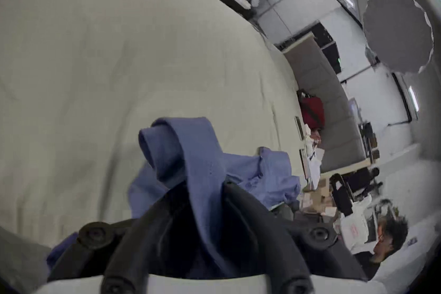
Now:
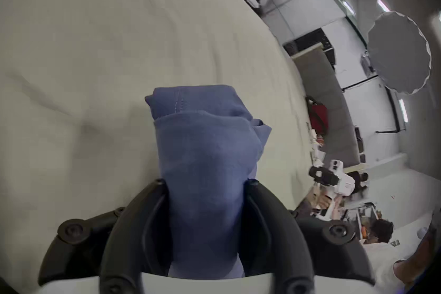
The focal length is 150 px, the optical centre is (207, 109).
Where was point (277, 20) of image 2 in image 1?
[272, 19]
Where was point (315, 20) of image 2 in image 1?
[312, 14]
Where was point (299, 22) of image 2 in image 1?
[295, 18]
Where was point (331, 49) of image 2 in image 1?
[333, 42]
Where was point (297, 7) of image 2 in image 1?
[291, 3]
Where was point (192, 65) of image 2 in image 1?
[92, 56]
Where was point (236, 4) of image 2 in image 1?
[194, 1]
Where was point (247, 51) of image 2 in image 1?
[185, 39]
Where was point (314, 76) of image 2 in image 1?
[307, 68]
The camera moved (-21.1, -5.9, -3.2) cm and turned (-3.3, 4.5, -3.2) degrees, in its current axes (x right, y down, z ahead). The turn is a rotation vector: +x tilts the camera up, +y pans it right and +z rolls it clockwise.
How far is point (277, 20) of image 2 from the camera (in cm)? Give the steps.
In image 1: (272, 19)
Lens distortion: too large to triangulate
Estimated depth: about 269.1 cm
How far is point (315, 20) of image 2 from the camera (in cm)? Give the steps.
In image 1: (312, 14)
Lens distortion: too large to triangulate
Estimated depth: about 204.9 cm
